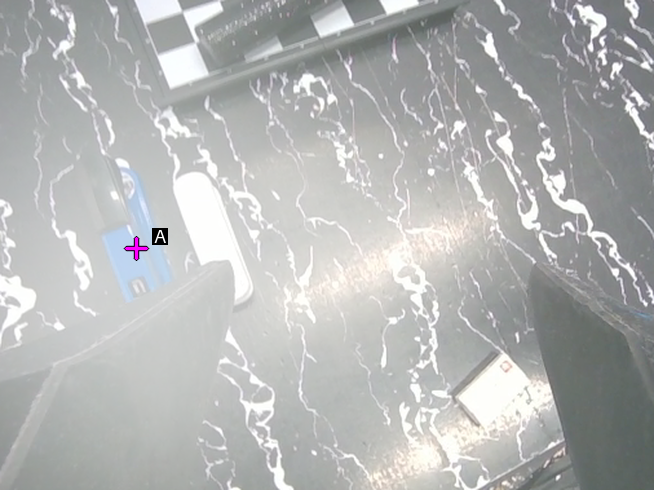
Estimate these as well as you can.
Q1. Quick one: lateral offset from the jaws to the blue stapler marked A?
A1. 18.7 cm to the left

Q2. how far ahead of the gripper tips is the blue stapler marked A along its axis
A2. around 14.0 cm

